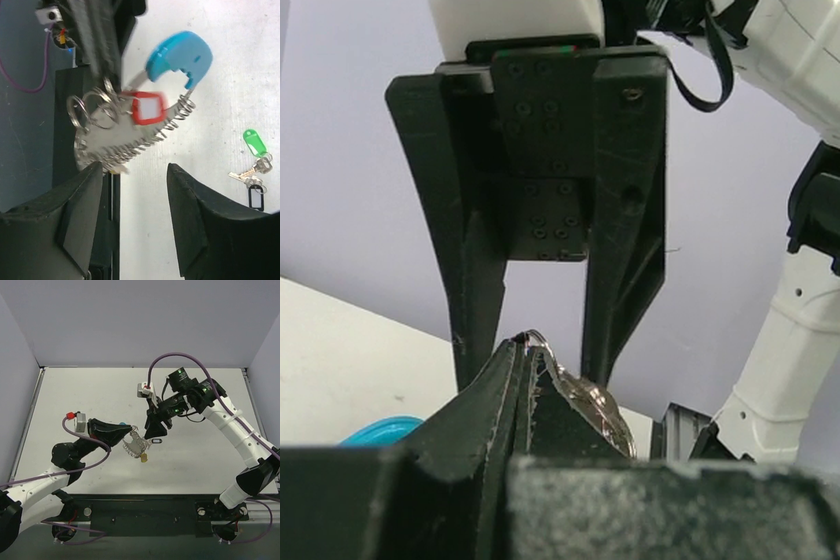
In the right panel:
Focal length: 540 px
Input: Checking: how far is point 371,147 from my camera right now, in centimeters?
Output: 82.7cm, roughly.
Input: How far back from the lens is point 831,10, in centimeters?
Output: 31.3cm, roughly.
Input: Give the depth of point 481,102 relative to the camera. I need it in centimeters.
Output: Roughly 20.0cm.
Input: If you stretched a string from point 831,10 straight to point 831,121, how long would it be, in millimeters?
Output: It's about 77mm.
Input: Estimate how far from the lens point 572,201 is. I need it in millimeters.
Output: 223mm.
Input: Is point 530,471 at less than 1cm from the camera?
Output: No
